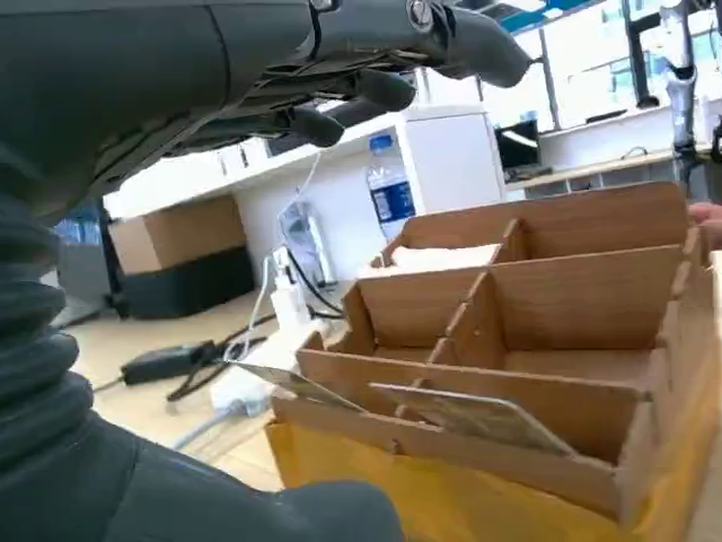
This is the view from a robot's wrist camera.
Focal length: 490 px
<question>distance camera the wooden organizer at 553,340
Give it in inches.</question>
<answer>10.9 in</answer>
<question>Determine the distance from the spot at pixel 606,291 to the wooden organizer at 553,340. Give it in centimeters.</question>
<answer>4.5 cm</answer>
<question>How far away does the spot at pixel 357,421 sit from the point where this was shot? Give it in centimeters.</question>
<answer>23.5 cm</answer>
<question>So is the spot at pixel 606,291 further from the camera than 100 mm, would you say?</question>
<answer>yes</answer>
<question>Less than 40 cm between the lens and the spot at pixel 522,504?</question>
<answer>yes</answer>
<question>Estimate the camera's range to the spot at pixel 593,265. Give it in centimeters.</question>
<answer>24.6 cm</answer>
